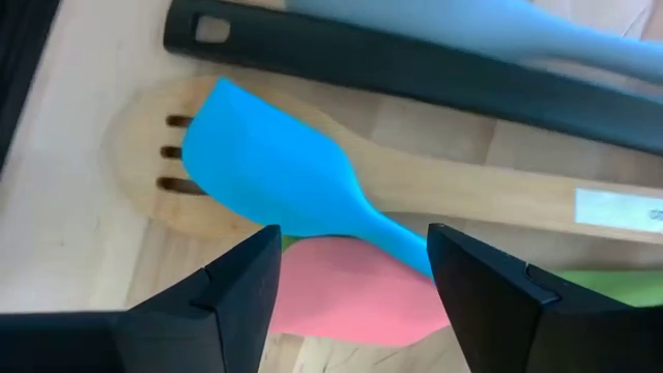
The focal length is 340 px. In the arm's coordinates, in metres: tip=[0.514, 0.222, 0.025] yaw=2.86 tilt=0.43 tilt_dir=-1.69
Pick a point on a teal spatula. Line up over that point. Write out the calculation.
Teal spatula: at (280, 177)
Spot straight below the gripper: (362, 243)
Gap right in the image ≈ -0.027 m
Gap up in the image ≈ 0.020 m
Image right, in the arm's axes = (cos(yaw), sin(yaw)) = (cos(2.86), sin(2.86)) = (-0.961, 0.278)
Image up, in the arm's axes = (-sin(yaw), cos(yaw)) = (-0.278, -0.961)
Move = gap right · image right + gap up · image up = -0.027 · (-0.961, 0.278) + 0.020 · (-0.278, -0.961) = (0.020, -0.027) m
Goal = tip + move = (0.514, 0.222) + (0.020, -0.027) = (0.534, 0.195) m
Length of the move = √(0.020² + (-0.027)²) = 0.034 m
Already lined up (within 0.02 m)? 0.034 ≥ 0.02, so no
